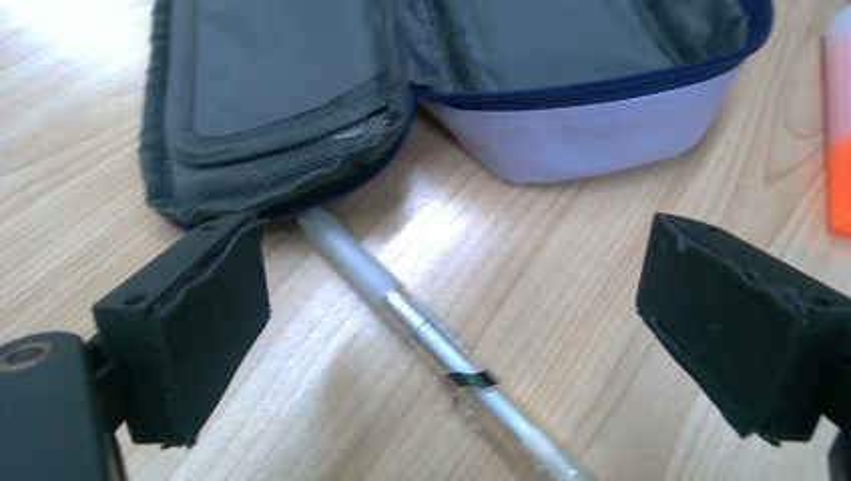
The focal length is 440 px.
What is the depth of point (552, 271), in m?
0.155
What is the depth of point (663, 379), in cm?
14.0
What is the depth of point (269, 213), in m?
0.146
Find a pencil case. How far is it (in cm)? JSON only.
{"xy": [571, 87], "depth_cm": 13.8}
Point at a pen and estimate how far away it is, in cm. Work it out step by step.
Pixel: (402, 313)
Opposite edges: (431, 361), (454, 338)
Size in pixels = sqrt((454 - 431)^2 + (361 - 338)^2) = 33 px
True size: about 1.0 cm
Distance from the camera = focal length * true size / size in pixels = 440 * 1.0 / 33 = 13.3 cm
